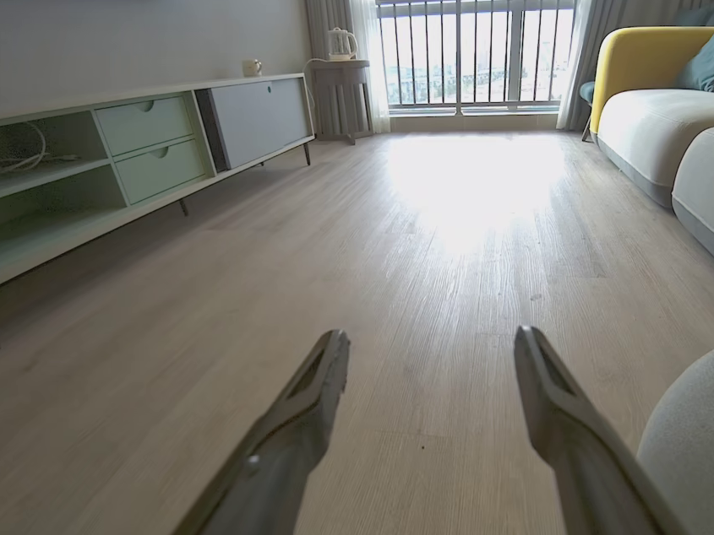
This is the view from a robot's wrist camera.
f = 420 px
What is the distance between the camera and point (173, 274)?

Estimated at 1.40 m.

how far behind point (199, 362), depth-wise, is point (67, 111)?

Depth difference is 0.26 m.

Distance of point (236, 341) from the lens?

The depth is 1.01 m.

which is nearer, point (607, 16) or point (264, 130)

Point (264, 130) is closer to the camera.

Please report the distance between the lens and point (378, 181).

Maybe 2.11 m.

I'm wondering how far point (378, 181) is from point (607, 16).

About 2.14 m apart.

